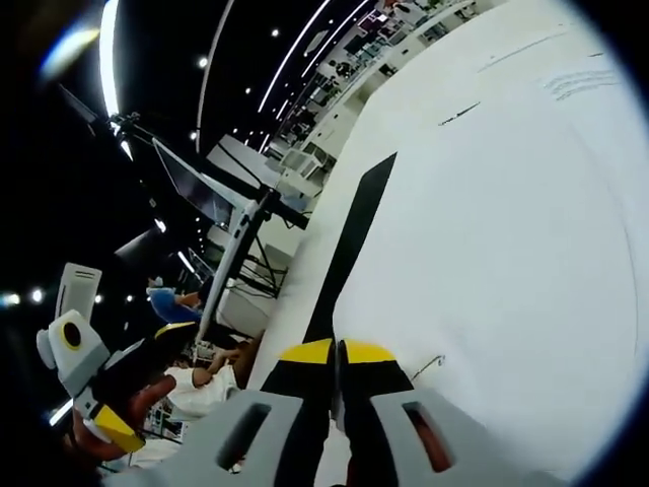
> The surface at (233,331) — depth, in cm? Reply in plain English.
Approximately 152.8 cm.
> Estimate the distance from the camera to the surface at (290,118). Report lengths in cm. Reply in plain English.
Around 448.0 cm.
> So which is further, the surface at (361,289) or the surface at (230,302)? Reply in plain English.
The surface at (230,302), I'd say.
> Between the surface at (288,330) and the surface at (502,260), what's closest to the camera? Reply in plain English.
Looks like the surface at (502,260).
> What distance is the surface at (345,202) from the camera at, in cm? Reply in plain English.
Looks like 35.5 cm.
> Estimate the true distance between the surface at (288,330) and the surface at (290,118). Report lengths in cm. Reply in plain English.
approx 540.6 cm
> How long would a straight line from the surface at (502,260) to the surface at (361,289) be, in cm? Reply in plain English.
roughly 13.1 cm
